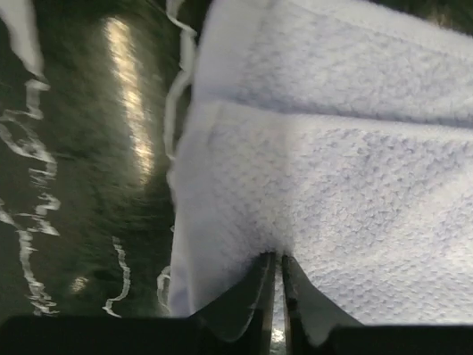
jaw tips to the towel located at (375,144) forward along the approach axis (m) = 0.016
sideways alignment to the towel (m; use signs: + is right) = 0.035
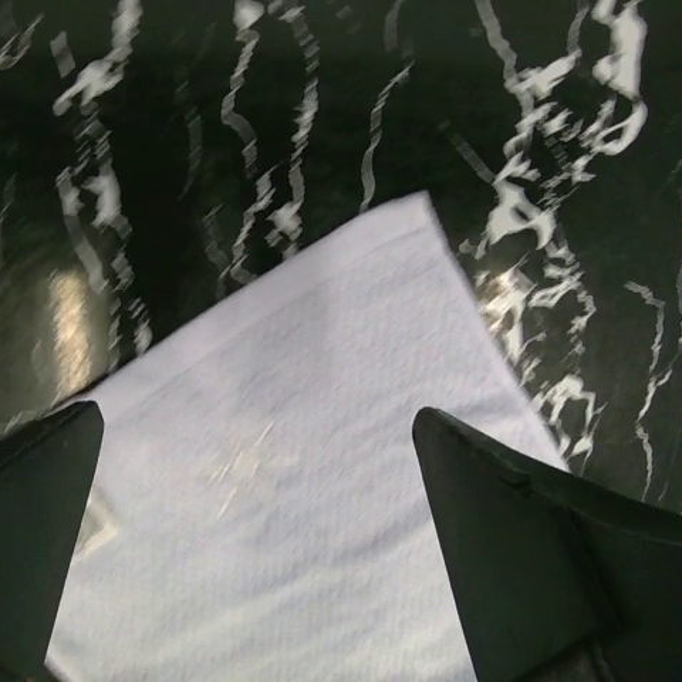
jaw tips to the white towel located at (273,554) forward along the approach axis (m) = 0.006
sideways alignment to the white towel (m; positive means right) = 0.006
